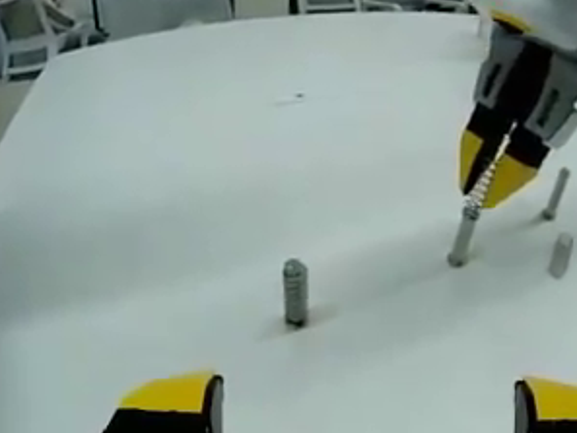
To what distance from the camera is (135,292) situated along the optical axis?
0.318 meters

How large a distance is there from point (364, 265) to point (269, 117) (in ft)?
0.969

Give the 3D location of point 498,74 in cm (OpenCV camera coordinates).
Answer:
(14.5, -10.1, 25.1)

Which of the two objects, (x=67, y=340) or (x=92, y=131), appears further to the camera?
(x=92, y=131)

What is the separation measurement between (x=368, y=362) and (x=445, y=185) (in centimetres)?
23.5

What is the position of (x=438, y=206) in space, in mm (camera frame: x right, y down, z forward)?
(147, -9, 389)

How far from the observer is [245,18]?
2749mm

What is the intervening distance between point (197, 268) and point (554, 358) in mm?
288

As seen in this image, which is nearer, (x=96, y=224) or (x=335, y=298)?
(x=335, y=298)

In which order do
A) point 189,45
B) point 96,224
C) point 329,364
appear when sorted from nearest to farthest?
point 329,364 → point 96,224 → point 189,45

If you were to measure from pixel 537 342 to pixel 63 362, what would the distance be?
35.3 centimetres

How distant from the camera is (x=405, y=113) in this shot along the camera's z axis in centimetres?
56.1

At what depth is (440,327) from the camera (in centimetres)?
27.8

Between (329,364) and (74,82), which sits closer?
(329,364)

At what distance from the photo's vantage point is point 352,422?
0.747 ft

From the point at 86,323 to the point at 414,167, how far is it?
0.368m

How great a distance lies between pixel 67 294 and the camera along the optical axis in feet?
1.034

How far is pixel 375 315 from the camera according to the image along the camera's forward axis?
292mm

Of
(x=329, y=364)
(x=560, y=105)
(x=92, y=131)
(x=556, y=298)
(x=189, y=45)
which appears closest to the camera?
(x=560, y=105)

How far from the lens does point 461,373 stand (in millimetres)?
246

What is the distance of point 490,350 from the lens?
0.838 ft

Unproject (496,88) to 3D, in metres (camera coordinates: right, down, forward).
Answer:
(0.144, -0.092, 0.254)

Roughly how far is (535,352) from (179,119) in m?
0.514
